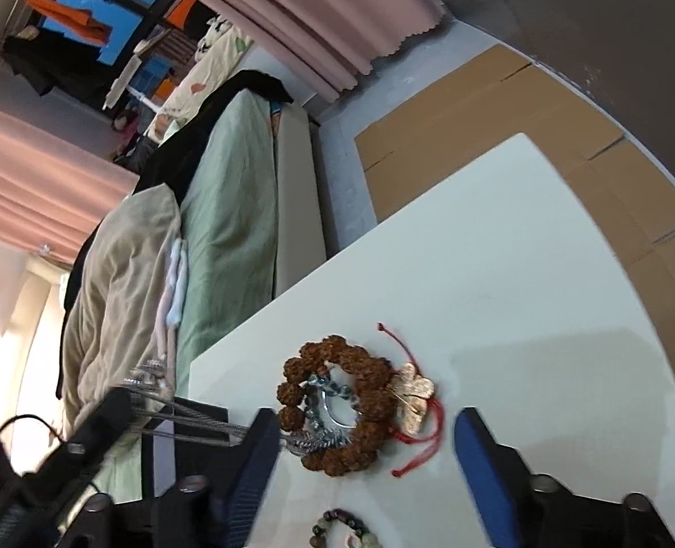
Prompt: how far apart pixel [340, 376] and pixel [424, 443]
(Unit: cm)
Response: ~7.0 cm

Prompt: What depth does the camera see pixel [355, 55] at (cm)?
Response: Close to 131.3 cm.

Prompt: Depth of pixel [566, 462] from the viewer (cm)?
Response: It's roughly 11.2 cm from the lens.

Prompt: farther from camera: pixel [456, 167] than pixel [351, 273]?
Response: yes

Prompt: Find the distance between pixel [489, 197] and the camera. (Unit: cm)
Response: It's 20.4 cm away.

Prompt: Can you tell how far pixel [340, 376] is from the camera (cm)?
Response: Maybe 21.6 cm.

